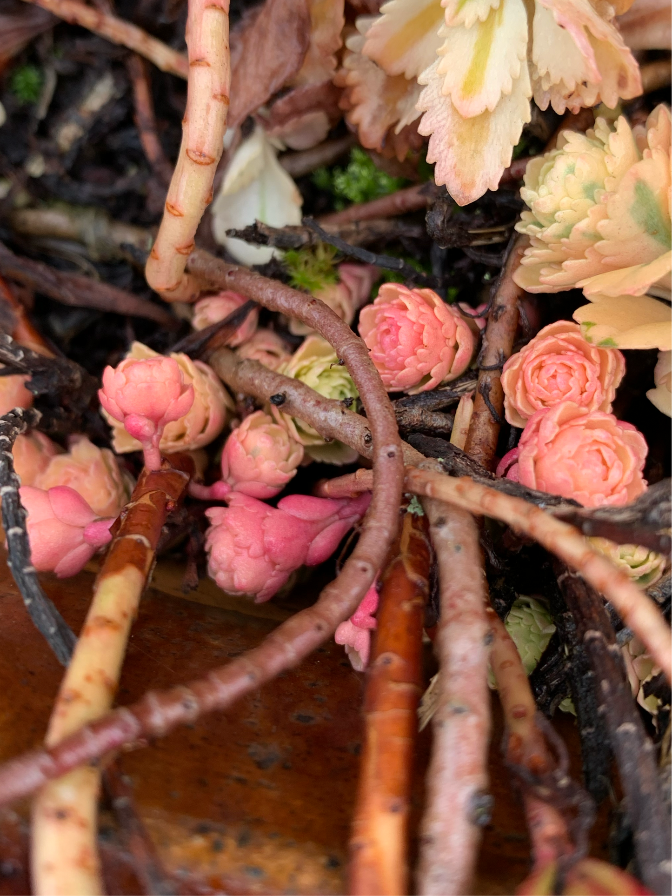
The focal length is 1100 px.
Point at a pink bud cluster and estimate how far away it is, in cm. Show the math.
Location: (571, 421)
Endpoints: (540, 331), (601, 505)
Apparent size = sqrt((601 - 540)^2 + (505 - 331)^2) = 184 px
Actual size ≈ 1.5 cm
Depth = focal length * actual size / apparent size = 1100 * 1.5 / 184 = 9.0 cm
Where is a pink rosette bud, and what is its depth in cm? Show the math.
Location: (273, 538)
Endpoints: (209, 562), (368, 503)
Apparent size = sqrt((368 - 209)^2 + (562 - 503)^2) = 170 px
Actual size ≈ 1.5 cm
Depth = focal length * actual size / apparent size = 1100 * 1.5 / 170 = 9.7 cm
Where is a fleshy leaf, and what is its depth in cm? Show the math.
Location: (471, 137)
Endpoints: (453, 198), (523, 65)
Apparent size = sqrt((523 - 453)^2 + (198 - 65)^2) = 150 px
Actual size ≈ 1.3 cm
Depth = focal length * actual size / apparent size = 1100 * 1.3 / 150 = 9.5 cm
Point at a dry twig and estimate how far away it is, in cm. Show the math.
Location: (147, 118)
Endpoints: (132, 54), (165, 185)
Apparent size = sqrt((165 - 132)^2 + (185 - 54)^2) = 135 px
Actual size ≈ 1.5 cm
Depth = focal length * actual size / apparent size = 1100 * 1.5 / 135 = 12.2 cm
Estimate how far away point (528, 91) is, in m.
0.091
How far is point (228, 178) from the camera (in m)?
0.114
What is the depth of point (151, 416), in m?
0.091
